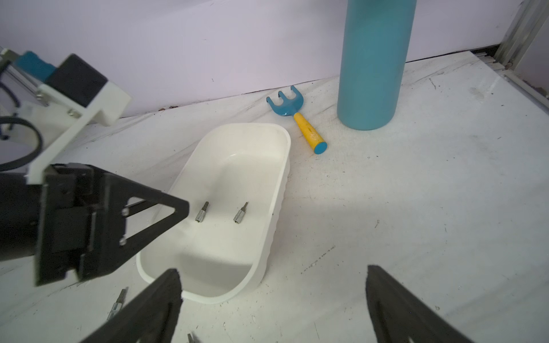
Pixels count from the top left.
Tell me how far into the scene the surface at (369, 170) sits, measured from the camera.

Roughly 30 centimeters from the viewpoint.

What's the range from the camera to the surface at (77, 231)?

About 13 centimeters.

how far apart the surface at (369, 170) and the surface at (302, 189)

Best guess: 11 centimeters.

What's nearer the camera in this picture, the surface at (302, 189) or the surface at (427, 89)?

The surface at (302, 189), it seems.

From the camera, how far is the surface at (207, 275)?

Approximately 26 centimeters.

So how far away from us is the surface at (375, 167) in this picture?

Looks like 30 centimeters.

